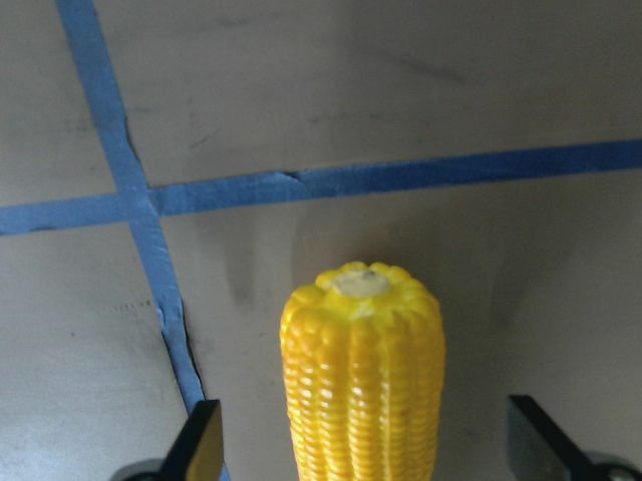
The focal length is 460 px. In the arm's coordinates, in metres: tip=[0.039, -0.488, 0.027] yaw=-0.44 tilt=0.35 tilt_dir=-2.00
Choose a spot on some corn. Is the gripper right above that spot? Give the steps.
Corn: at (364, 343)
Spot straight below the gripper: (359, 408)
Offset right in the image: about -0.001 m
Offset up in the image: about 0.043 m
Image right, in the arm's axes = (cos(yaw), sin(yaw)) = (cos(-0.44), sin(-0.44)) = (0.905, -0.426)
Image up, in the arm's axes = (-sin(yaw), cos(yaw)) = (0.426, 0.905)
Move = offset right * image right + offset up * image up = -0.001 * (0.905, -0.426) + 0.043 * (0.426, 0.905) = (0.017, 0.039) m
Goal = tip + move = (0.039, -0.488) + (0.017, 0.039) = (0.056, -0.449) m
Length of the move = sqrt(0.017^2 + 0.039^2) = 0.043 m
Lined up (within 0.02 m)? 0.043 >= 0.02, so no
